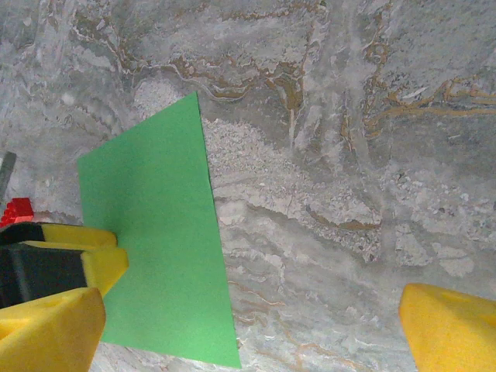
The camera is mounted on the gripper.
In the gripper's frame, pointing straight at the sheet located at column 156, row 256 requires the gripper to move down.
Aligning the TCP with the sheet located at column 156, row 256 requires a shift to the left.
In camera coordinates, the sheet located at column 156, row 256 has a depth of 253 mm.
